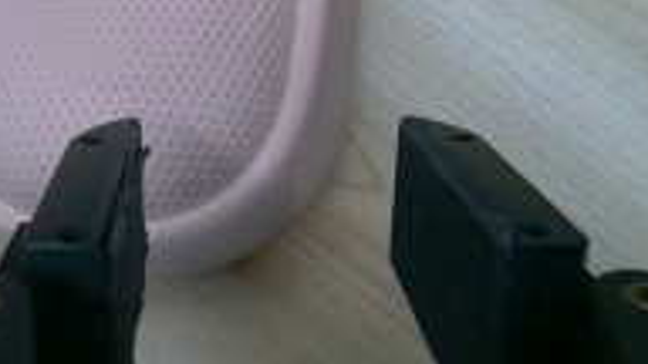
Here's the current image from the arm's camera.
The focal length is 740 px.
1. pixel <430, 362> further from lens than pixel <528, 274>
yes
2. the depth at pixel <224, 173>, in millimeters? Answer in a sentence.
It's about 124 millimeters away.
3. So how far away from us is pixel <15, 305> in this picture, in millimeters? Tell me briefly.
65 millimeters or so.
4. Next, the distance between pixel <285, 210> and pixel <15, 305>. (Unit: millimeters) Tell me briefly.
Roughly 71 millimeters in a straight line.
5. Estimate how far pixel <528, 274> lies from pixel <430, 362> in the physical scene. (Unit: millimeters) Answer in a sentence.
The distance is about 78 millimeters.
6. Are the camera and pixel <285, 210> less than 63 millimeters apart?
no
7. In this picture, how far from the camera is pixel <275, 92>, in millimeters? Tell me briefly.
Approximately 128 millimeters.
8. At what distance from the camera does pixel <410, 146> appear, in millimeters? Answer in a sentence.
Its depth is about 96 millimeters.
